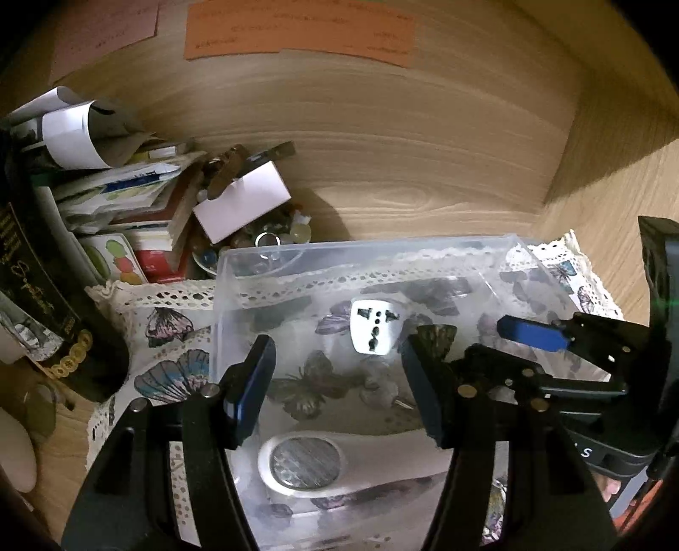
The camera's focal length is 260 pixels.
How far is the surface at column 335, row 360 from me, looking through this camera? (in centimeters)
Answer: Roughly 18.6 centimeters.
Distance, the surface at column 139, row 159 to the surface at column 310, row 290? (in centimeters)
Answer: Somewhere around 18.1 centimeters.
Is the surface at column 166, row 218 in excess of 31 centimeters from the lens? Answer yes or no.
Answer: no
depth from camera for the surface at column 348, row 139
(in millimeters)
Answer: It's 235 millimeters away.
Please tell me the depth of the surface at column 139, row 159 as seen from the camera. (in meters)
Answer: 0.139 meters, roughly.
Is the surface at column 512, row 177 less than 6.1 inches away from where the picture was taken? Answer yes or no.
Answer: no
